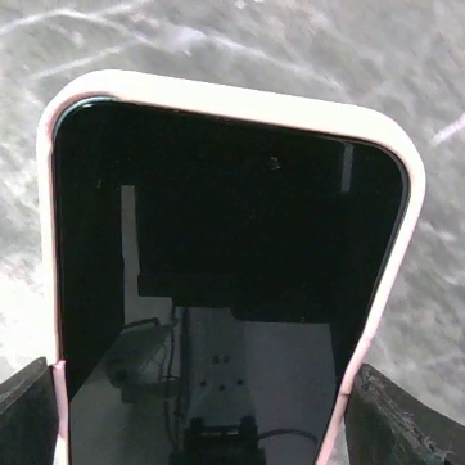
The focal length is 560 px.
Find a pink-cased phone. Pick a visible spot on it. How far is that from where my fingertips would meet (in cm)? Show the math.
Where the fingertips would meet: pixel (210, 375), depth ≈ 14.9 cm
Pink-cased phone: pixel (193, 96), depth ≈ 10.0 cm
Forward = object depth - fingertip depth = 10.0 - 14.9 = -4.9 cm
Right of the fingertips ≈ -0.1 cm
Down from the fingertips ≈ -5.6 cm
Total distance = √(forward² + right² + down²) = √((-4.9)² + (-0.1)² + (-5.6)²) = 7.4 cm
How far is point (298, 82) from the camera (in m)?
0.272
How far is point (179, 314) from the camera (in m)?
0.125
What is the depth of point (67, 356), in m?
0.131
